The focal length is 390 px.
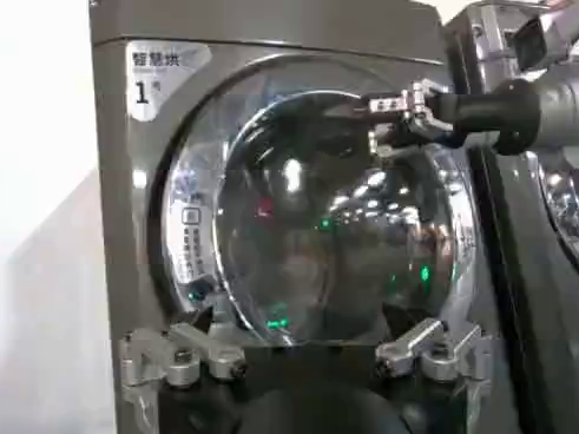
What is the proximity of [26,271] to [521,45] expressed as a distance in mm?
1176

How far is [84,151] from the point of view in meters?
1.15

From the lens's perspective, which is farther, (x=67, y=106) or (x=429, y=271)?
(x=67, y=106)

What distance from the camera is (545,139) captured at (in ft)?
1.10

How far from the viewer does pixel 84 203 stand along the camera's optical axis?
3.678 ft

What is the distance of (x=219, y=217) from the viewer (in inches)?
21.21

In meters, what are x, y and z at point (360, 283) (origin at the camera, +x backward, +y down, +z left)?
(-0.630, 0.108, -0.114)

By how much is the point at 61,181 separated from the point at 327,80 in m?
0.86

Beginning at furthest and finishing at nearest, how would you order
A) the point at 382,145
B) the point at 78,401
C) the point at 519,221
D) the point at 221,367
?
the point at 78,401 > the point at 519,221 > the point at 382,145 > the point at 221,367

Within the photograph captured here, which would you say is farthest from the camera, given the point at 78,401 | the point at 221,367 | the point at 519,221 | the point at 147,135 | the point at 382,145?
the point at 78,401

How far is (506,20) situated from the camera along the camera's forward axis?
83.8 cm

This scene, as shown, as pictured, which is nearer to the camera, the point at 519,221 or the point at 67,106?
the point at 519,221

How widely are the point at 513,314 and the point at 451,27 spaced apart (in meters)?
0.58

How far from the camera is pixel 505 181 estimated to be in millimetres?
734

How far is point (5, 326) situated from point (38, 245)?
218 millimetres

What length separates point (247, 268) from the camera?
57.3 cm

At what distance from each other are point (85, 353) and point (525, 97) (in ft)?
3.75

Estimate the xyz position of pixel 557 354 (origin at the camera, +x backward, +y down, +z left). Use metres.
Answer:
(-0.697, 0.247, -0.480)

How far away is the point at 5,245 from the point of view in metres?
1.02

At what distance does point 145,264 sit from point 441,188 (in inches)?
18.49

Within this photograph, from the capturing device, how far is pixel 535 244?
733 millimetres

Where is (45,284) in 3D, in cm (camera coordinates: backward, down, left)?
(-103.7, 18.4, 66.3)
